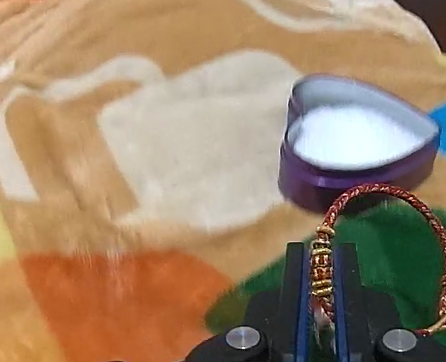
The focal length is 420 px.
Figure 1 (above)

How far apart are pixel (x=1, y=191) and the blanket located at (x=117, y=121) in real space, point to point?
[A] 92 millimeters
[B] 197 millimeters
A
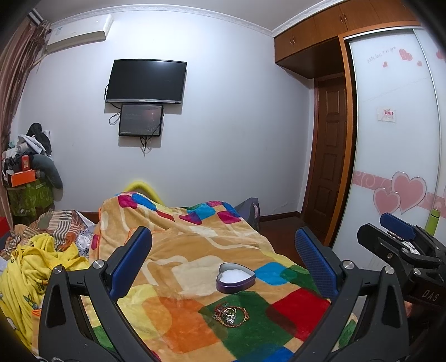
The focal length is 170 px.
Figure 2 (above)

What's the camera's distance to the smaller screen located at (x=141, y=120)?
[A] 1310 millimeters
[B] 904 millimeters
A
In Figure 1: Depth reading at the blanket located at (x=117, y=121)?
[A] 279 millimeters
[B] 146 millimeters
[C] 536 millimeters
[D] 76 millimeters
A
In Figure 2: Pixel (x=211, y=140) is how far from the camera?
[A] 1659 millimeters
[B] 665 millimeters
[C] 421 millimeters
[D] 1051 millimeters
A
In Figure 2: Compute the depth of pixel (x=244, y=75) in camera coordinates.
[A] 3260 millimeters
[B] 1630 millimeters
B
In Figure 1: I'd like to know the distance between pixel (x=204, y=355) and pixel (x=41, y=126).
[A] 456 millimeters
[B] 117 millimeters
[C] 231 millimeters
C
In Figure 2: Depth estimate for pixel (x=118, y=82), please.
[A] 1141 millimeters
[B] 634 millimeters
A
